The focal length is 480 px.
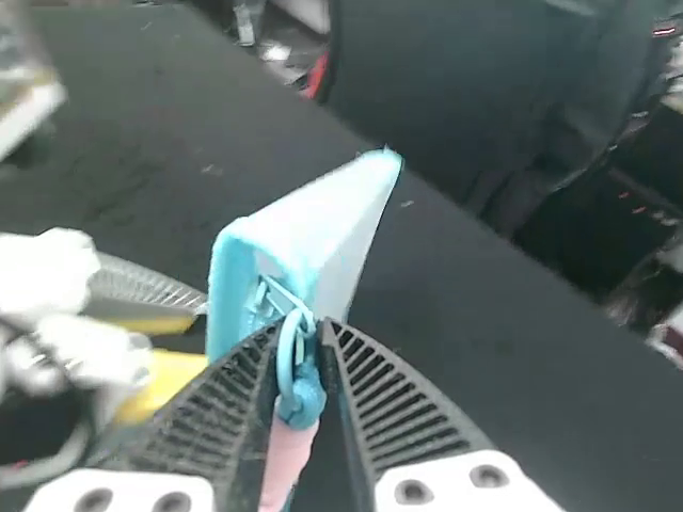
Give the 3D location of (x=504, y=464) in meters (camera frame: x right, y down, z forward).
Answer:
(0.026, 0.034, 0.076)

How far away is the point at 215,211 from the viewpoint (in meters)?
0.39

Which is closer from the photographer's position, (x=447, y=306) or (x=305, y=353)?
(x=305, y=353)

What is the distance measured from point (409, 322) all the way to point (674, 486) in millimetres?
215

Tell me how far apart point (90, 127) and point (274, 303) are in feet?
1.18

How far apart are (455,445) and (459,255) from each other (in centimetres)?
37.0

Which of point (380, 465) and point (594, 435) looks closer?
point (380, 465)

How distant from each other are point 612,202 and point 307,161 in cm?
83.8

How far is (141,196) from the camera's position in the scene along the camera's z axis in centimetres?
37.4

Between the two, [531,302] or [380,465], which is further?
[531,302]

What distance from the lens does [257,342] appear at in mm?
113

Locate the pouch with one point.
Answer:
[310,229]

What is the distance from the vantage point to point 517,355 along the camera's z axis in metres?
0.38

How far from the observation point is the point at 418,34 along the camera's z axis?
61.1 cm

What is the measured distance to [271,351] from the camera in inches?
4.37

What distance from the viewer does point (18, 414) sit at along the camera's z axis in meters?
0.15

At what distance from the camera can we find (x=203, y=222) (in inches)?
14.77

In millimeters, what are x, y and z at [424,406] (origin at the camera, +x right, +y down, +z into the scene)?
(17, 30, 91)
